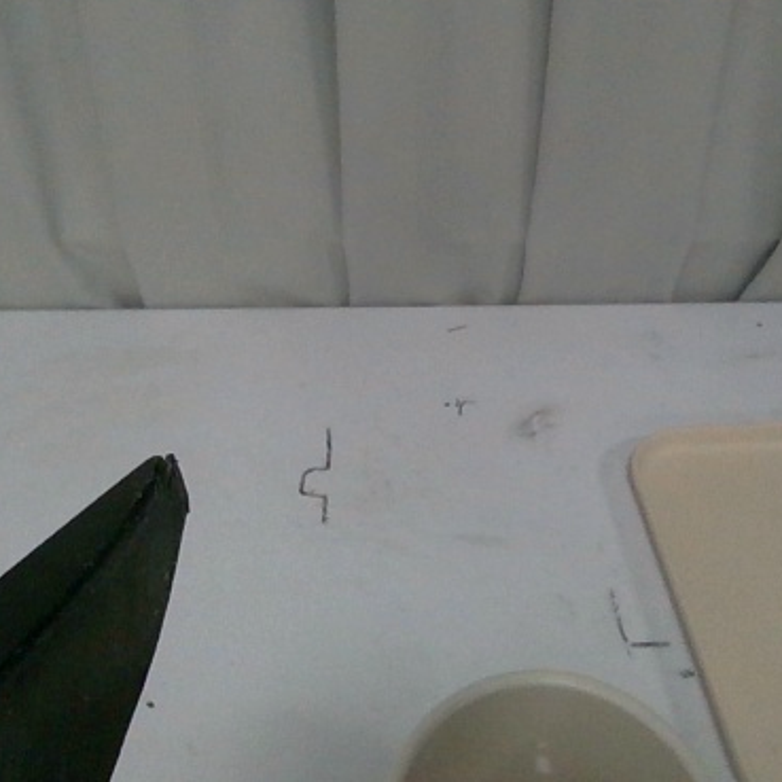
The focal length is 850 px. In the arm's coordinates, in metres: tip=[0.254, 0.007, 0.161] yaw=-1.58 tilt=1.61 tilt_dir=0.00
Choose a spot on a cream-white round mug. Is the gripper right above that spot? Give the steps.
Cream-white round mug: pixel (596, 730)
Spot straight below the gripper: below the image
Offset right in the image ≈ 0.052 m
Offset up in the image ≈ 0.106 m
Image right, in the arm's axes = (cos(yaw), sin(yaw)) = (cos(-1.58), sin(-1.58)) = (-0.009, -1.000)
Image up, in the arm's axes = (-sin(yaw), cos(yaw)) = (1.000, -0.009)
Move = offset right × image right + offset up × image up = 0.052 × (-0.009, -1.000) + 0.106 × (1.000, -0.009) = (0.106, -0.053) m
Target = tip + move = (0.254, 0.007) + (0.106, -0.053) = (0.360, -0.046) m
Length of the move = √(0.106² + (-0.053)²) = 0.119 m
Lined up (within 0.02 m)? 0.119 ≥ 0.02, so no
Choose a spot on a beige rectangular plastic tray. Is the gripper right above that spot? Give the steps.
Beige rectangular plastic tray: pixel (757, 507)
Spot straight below the gripper: below the image
Offset right in the image ≈ 0.164 m
Offset up in the image ≈ 0.253 m
Image right, in the arm's axes = (cos(yaw), sin(yaw)) = (cos(-1.58), sin(-1.58)) = (-0.009, -1.000)
Image up, in the arm's axes = (-sin(yaw), cos(yaw)) = (1.000, -0.009)
Move = offset right × image right + offset up × image up = 0.164 × (-0.009, -1.000) + 0.253 × (1.000, -0.009) = (0.252, -0.166) m
Target = tip + move = (0.254, 0.007) + (0.252, -0.166) = (0.506, -0.159) m
Length of the move = √(0.252² + (-0.166)²) = 0.302 m
Lined up (within 0.02 m)? 0.302 ≥ 0.02, so no
